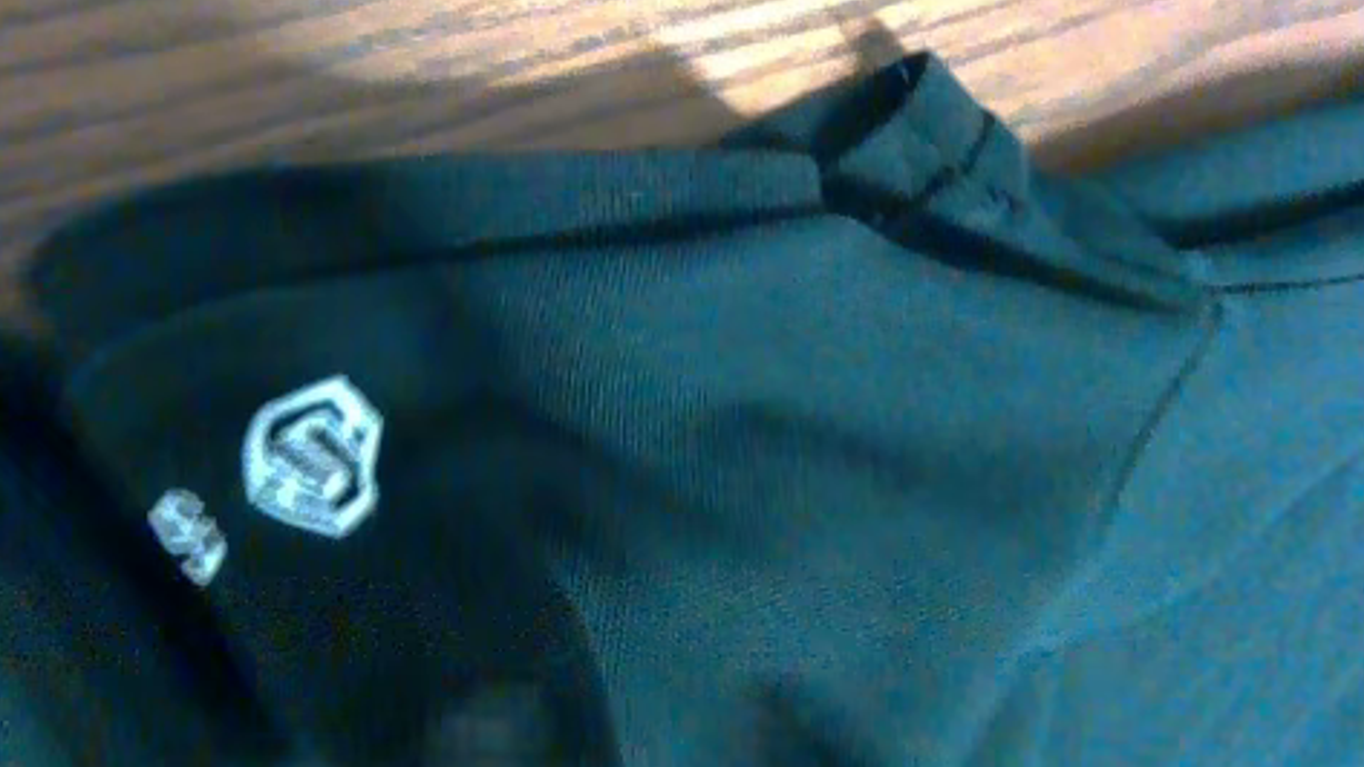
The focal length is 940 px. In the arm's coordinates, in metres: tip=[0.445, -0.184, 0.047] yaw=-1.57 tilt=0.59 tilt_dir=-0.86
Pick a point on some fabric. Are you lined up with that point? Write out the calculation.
Fabric: pixel (904, 543)
Spot straight below the gripper: (467, 582)
Error right in the image ≈ 0.058 m
Error up in the image ≈ 0.007 m
Image right, in the arm's axes = (cos(yaw), sin(yaw)) = (cos(-1.57), sin(-1.57)) = (0.001, -1.000)
Image up, in the arm's axes = (-sin(yaw), cos(yaw)) = (1.000, 0.001)
Move = error right × image right + error up × image up = 0.058 × (0.001, -1.000) + 0.007 × (1.000, 0.001) = (0.007, -0.058) m
Goal = tip + move = (0.445, -0.184) + (0.007, -0.058) = (0.452, -0.242) m
Length of the move = √(0.007² + (-0.058)²) = 0.058 m
Lined up (within 0.02 m)? 0.058 ≥ 0.02, so no
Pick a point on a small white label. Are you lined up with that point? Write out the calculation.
Small white label: pixel (315, 431)
Spot straight below the gripper: (467, 582)
Error right in the image ≈ -0.025 m
Error up in the image ≈ 0.027 m
Image right, in the arm's axes = (cos(yaw), sin(yaw)) = (cos(-1.57), sin(-1.57)) = (0.001, -1.000)
Image up, in the arm's axes = (-sin(yaw), cos(yaw)) = (1.000, 0.001)
Move = error right × image right + error up × image up = -0.025 × (0.001, -1.000) + 0.027 × (1.000, 0.001) = (0.027, 0.025) m
Goal = tip + move = (0.445, -0.184) + (0.027, 0.025) = (0.472, -0.159) m
Length of the move = √(0.027² + 0.025²) = 0.037 m
Lined up (within 0.02 m)? 0.037 ≥ 0.02, so no
